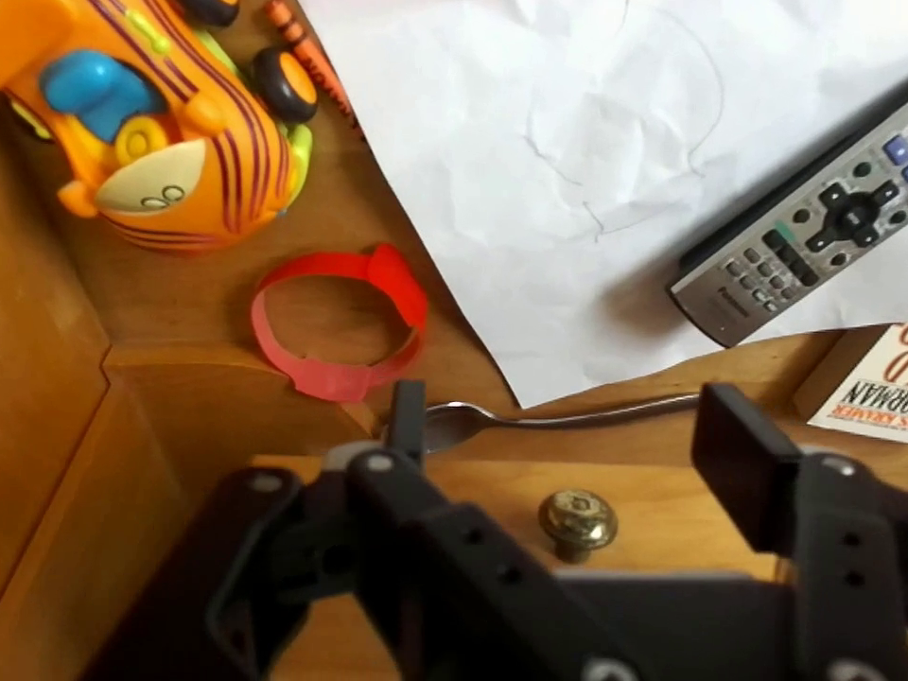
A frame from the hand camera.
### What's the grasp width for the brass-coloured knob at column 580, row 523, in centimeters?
1.9 cm

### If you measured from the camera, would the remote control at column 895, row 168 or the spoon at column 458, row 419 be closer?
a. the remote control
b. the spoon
a

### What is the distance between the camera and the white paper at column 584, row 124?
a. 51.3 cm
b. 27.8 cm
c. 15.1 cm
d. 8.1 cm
b

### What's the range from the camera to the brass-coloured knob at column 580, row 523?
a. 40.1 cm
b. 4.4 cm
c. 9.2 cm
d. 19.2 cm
d

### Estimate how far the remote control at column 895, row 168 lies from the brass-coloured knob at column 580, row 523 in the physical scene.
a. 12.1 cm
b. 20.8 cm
b

